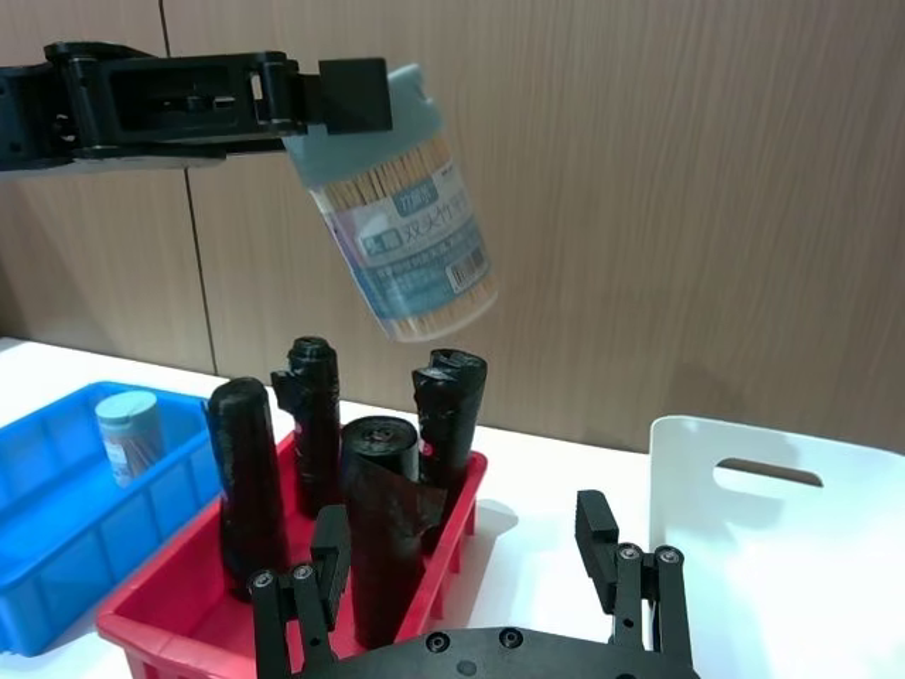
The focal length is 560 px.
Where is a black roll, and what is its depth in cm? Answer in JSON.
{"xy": [252, 531], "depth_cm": 38.3}
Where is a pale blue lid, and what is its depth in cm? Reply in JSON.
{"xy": [325, 159], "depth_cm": 16.3}
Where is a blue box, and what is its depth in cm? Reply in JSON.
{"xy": [77, 531], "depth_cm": 37.3}
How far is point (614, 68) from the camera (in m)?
0.488
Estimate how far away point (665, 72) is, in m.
0.477
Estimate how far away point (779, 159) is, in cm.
47.4
